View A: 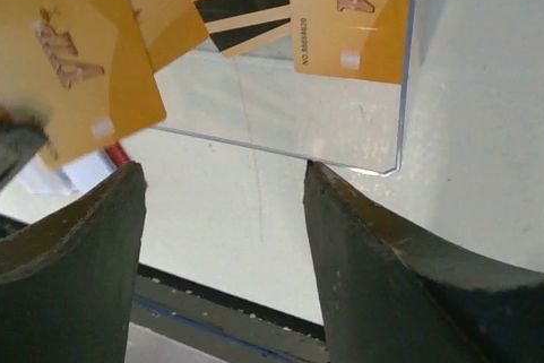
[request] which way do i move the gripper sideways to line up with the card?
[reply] Left
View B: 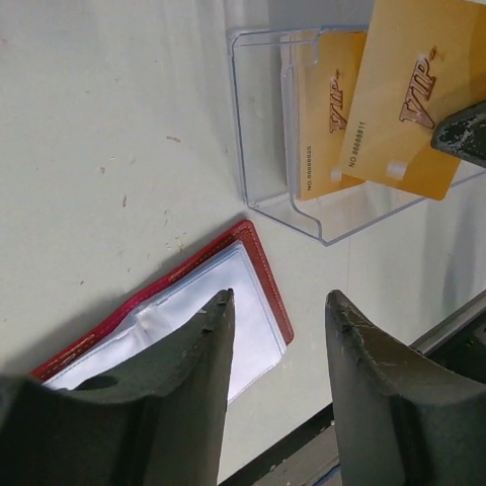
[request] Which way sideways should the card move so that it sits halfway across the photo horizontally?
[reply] Left
